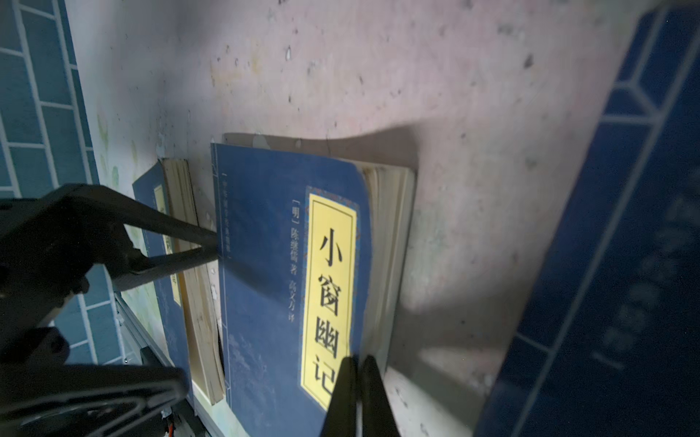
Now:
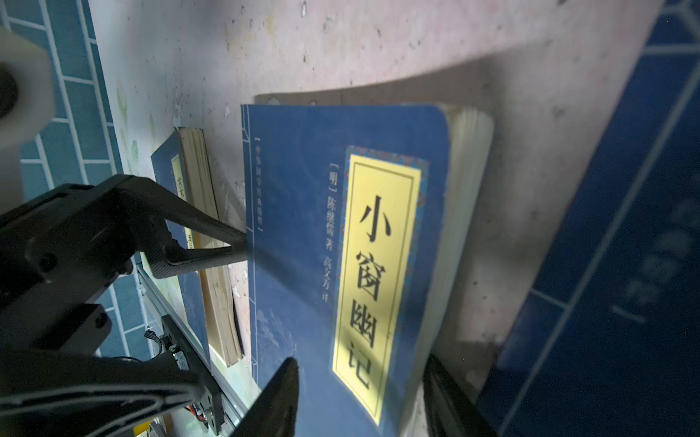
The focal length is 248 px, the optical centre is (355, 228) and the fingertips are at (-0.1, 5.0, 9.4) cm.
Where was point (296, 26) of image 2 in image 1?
[281, 68]
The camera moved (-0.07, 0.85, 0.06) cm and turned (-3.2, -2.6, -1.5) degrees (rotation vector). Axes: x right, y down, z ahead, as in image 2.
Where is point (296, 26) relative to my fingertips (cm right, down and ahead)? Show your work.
Match in image 1: (281, 68)
Lens distortion: small
Corrected for the turn = (281, 68) rotated by (3.2, 2.6, 1.5) degrees = (295, 48)
Shift in y = 48 - 26 = 22 px
Pixels from centre = 48 - 228 = -180 px
Depth = (focal length * move down - pixels from centre * move ahead) / shift = (248 * 0.85 - (-180) * 0.06) / 22 = (210.8 - (-10.8)) / 22 = 221.6 / 22 = 10.1 cm
Right of the camera ~ -2.4 cm
Down from the camera ~ -7.7 cm
From the fingertips = (right, down, depth) - fingertips = (-2.4, -7.7, 10.1) - (-0.1, 5.0, 9.4) = (-2.3, -12.7, 0.7) cm
Would closing now pinch that exact spot? no
